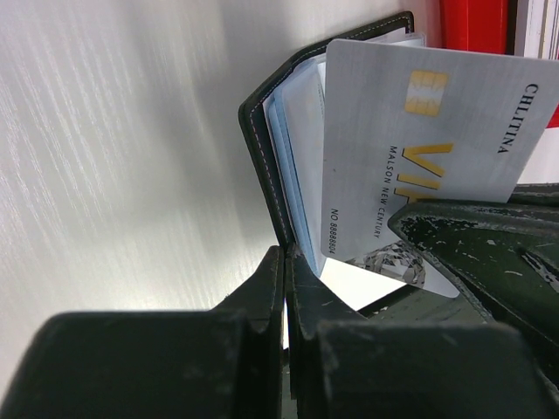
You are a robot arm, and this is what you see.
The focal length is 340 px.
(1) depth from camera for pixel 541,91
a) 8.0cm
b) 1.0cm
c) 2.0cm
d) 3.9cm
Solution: a) 8.0cm
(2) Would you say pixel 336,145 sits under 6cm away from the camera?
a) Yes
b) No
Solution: b) No
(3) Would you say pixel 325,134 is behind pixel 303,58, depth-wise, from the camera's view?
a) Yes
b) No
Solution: b) No
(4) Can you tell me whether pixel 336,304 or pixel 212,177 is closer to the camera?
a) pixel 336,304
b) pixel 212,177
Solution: a) pixel 336,304
